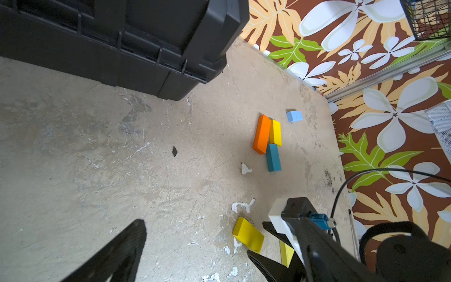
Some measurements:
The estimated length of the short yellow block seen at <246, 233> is 65 mm.
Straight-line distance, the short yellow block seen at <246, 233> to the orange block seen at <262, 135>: 189 mm.
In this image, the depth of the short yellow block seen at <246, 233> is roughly 273 mm.
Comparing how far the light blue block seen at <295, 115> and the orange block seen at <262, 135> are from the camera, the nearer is the orange block.
